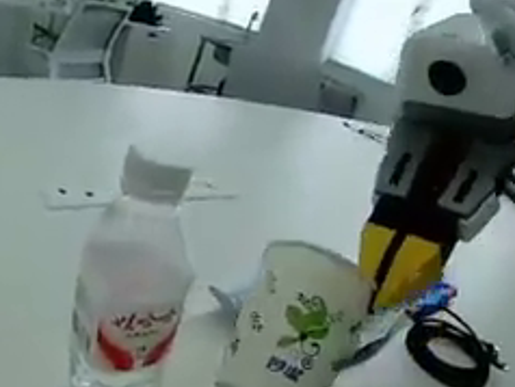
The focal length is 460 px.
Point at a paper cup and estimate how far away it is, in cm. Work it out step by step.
Location: (301, 314)
Edges: (240, 310), (346, 354)
Size in the image = √((346 - 240)² + (354 - 310)²) = 115 px
Physical size ≈ 5.8 cm
Distance from the camera = focal length × physical size / size in the image = 460 × 5.8 / 115 = 23.2 cm
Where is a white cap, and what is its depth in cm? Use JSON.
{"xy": [152, 182], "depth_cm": 19.8}
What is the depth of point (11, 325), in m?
0.294
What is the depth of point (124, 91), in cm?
102.6
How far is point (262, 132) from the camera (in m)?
1.096
